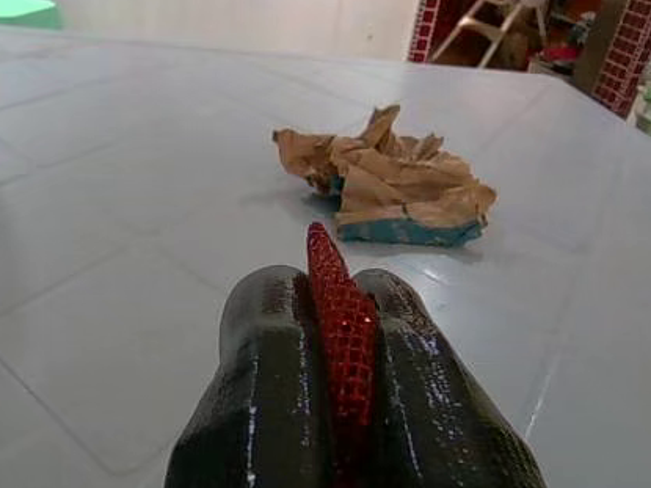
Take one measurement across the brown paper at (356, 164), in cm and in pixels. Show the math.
Actual size ~ 13.2 cm
Endpoints: (282, 162), (470, 168)
Size in the image = sqrt((470 - 282)**2 + (168 - 162)**2) = 188 px
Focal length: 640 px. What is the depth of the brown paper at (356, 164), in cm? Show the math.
Distance from the camera = focal length * actual size / size in the image = 640 * 13.2 / 188 = 44.9 cm
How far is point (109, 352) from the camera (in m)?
0.280
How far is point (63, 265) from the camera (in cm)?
33.3
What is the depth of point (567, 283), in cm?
38.5
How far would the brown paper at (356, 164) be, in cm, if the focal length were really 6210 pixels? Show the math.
Distance from the camera = focal length * actual size / size in the image = 6210 * 13.2 / 188 = 436.0 cm
